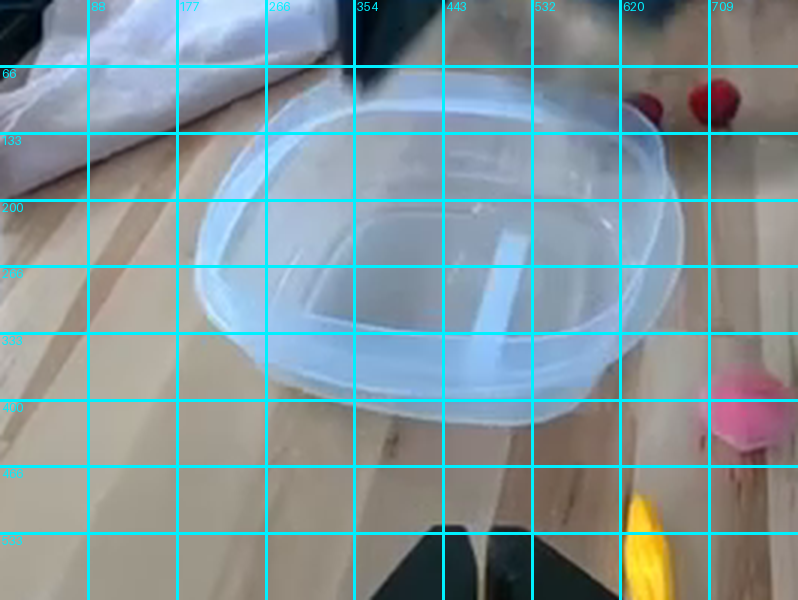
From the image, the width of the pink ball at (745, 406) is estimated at 3.3 centimeters.
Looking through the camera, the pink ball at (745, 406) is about 34.3 centimeters away.
